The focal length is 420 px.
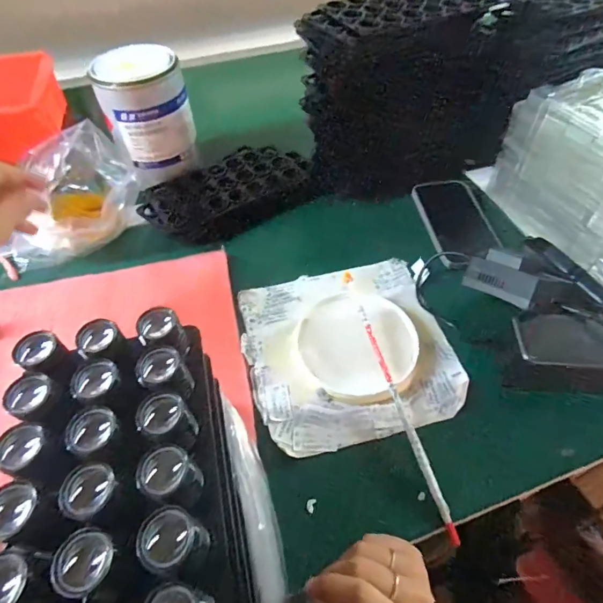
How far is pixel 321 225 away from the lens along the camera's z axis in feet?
1.795

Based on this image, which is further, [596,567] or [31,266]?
[596,567]

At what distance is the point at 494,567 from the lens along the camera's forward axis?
0.547 metres

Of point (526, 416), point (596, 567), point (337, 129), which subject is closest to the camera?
point (526, 416)

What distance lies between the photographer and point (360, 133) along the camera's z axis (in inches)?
20.69

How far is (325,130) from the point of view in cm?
54.3

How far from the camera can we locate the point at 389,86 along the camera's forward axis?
0.498 metres

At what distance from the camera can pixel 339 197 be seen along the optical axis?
21.52 inches

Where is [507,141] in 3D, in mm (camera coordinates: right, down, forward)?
(246, -190, 497)

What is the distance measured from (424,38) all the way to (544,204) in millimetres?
237

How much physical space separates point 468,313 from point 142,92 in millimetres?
452

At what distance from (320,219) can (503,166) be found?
238 millimetres

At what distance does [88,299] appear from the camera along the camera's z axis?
1.436ft

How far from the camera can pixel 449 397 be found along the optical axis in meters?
0.386

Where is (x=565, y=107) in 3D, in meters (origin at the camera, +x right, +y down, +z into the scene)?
(0.276, -0.203, 0.436)

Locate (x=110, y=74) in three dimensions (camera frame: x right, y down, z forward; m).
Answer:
(-0.228, -0.271, 0.498)

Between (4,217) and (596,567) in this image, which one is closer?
(4,217)

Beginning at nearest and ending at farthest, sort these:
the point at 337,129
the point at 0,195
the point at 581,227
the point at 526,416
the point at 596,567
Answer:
the point at 0,195 < the point at 526,416 < the point at 581,227 < the point at 337,129 < the point at 596,567

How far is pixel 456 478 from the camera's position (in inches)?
16.61

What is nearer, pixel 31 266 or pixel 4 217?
pixel 4 217

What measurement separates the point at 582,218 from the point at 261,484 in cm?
42.6

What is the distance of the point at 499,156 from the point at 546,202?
82 mm

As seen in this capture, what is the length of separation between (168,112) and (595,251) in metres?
0.516
